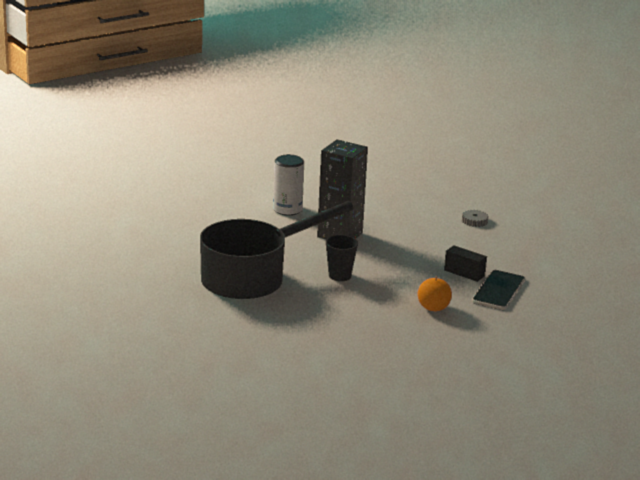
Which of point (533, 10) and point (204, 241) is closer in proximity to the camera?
point (204, 241)

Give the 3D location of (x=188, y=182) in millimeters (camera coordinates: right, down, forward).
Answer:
(-301, -132, 3425)

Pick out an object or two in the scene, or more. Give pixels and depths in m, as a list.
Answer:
- phone (498, 289): 3.006 m
- box (342, 187): 3.120 m

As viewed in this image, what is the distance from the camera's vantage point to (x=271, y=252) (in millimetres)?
2921

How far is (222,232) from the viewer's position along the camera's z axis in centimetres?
304.5

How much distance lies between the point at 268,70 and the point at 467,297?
4.377ft

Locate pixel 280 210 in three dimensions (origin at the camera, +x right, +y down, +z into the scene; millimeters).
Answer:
(-87, -65, 3285)

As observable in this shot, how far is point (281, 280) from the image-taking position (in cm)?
299.7

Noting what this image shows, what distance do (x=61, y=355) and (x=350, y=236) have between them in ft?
2.148

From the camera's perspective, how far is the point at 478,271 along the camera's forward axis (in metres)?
3.037

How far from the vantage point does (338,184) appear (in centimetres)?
312.2

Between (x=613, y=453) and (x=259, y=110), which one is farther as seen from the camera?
(x=259, y=110)

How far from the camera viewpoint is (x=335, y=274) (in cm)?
301.8

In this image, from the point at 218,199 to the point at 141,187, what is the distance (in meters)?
0.184

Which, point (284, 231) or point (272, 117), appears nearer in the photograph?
point (284, 231)

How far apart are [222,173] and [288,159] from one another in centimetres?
26.9

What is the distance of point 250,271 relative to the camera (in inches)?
114.82

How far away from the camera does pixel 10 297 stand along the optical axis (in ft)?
9.548
